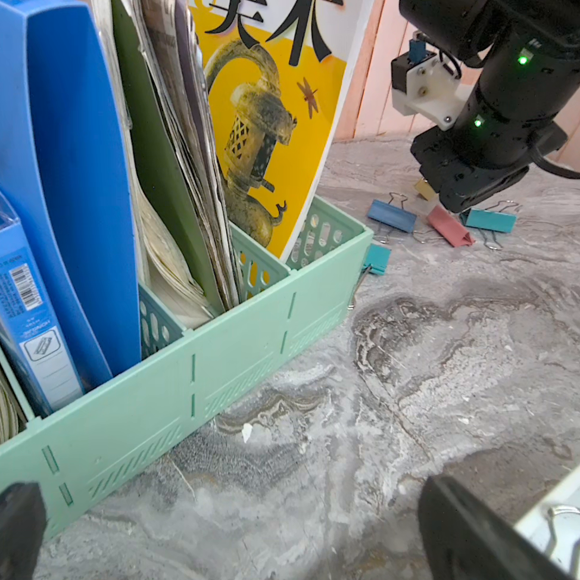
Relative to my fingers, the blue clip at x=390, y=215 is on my right.
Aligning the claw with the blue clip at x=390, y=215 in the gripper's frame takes 7.0 in to the right and 2.6 in down.
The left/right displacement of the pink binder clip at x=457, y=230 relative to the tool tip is 9.6 in to the right.
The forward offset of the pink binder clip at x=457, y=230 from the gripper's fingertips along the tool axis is 13.4 in.
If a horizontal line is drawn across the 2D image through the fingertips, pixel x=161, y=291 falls above it.
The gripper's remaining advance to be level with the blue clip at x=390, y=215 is 14.1 in.
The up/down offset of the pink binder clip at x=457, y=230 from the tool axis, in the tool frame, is 2.9 in down.
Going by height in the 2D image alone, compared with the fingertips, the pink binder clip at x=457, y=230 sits higher.
